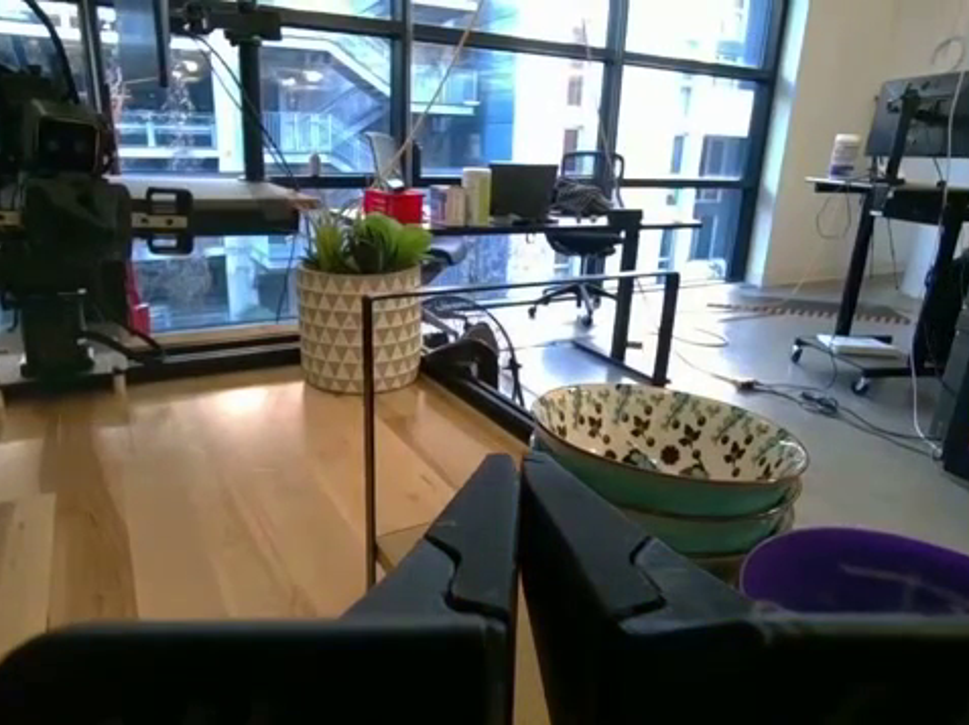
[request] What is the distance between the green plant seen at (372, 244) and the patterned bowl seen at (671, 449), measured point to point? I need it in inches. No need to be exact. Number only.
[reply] 16
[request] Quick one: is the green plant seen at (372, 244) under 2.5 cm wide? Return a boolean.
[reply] false
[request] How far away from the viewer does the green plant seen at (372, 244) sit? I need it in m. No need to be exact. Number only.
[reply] 0.67
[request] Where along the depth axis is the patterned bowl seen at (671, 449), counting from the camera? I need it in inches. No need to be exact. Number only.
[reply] 14
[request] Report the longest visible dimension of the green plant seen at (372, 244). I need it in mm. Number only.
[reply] 121
